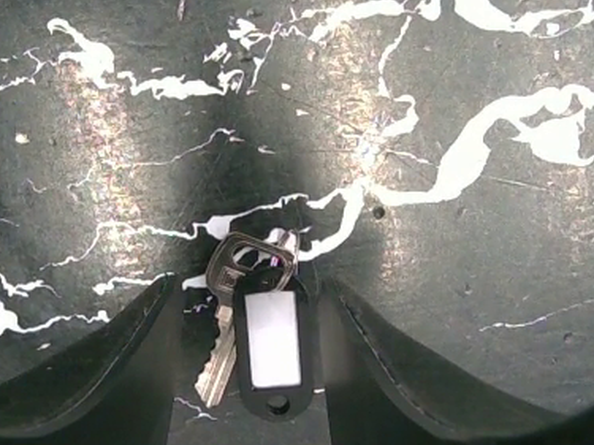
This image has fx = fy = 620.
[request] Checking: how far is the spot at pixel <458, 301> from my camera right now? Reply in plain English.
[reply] Measured from the camera, the spot at pixel <458, 301> is 18.6 cm away.
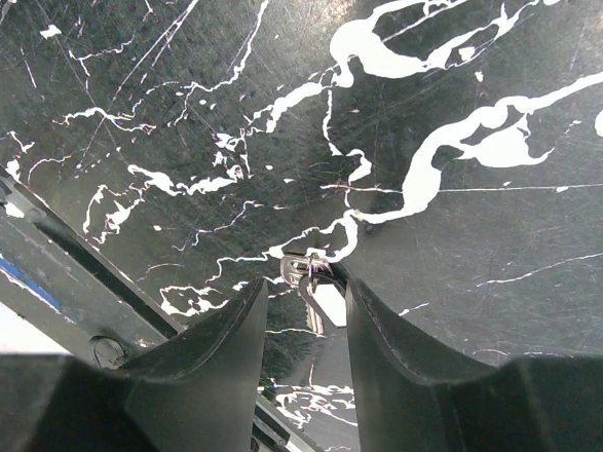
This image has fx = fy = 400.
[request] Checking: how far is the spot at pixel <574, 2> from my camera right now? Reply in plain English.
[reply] Measured from the camera, the spot at pixel <574, 2> is 9.1 cm away.
